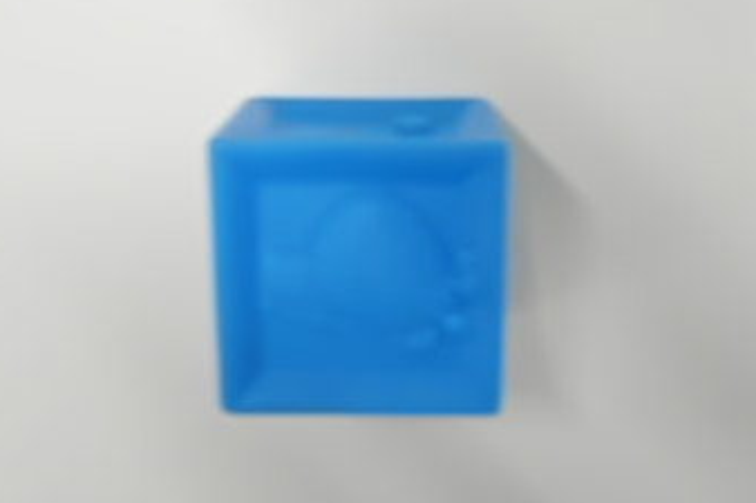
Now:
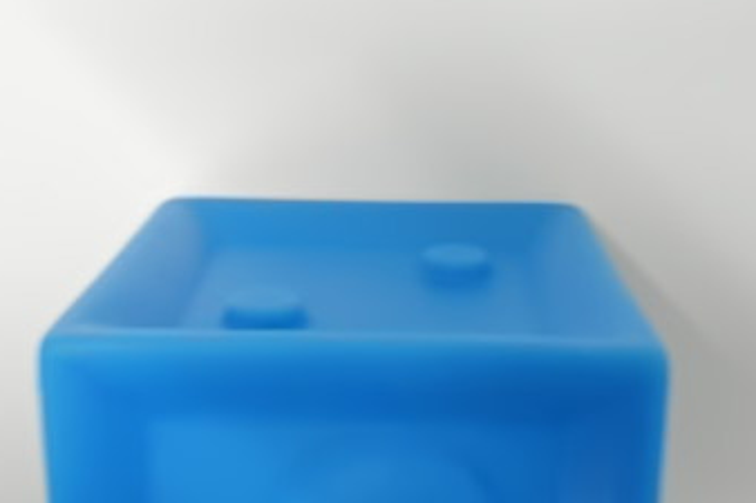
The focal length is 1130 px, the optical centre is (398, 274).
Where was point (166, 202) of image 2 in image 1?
[247, 102]
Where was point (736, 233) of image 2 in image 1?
[577, 117]
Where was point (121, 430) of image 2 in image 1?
[246, 189]
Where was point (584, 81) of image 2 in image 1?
[485, 29]
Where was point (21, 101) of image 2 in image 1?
[163, 45]
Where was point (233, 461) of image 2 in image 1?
[299, 205]
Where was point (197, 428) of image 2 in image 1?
[281, 188]
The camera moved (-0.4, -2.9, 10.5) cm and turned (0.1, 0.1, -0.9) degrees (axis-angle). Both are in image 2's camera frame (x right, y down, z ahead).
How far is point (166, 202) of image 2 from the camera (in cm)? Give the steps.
Match in image 1: (247, 102)
Lens distortion: small
With the camera's turn undone = (247, 102) rotated by (-0.1, -0.1, 0.9) degrees = (248, 102)
Shift in y = 102 - 202 = -100 px
Pixels from centre = 102 - 274 = -172 px
Depth = (focal length * move down - pixels from centre * move ahead) / shift = (1130 * (-2.9) - (-172) * 10.5) / (-100) = (-3277 - (-1806)) / (-100) = -1471 / (-100) = 14.7 cm
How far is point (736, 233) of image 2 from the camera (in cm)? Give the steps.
Match in image 1: (577, 117)
Lens distortion: small
With the camera's turn undone = (577, 117) rotated by (-0.1, -0.1, 0.9) degrees = (577, 122)
Shift in x = 577 - 736 = -159 px
Pixels from centre = 577 - 398 = 179 px
Depth = (focal length * move right - pixels from centre * move ahead) / shift = (1130 * (-0.4) - 179 * 10.5) / (-159) = (-452 - 1879.5) / (-159) = -2331.5 / (-159) = 14.7 cm
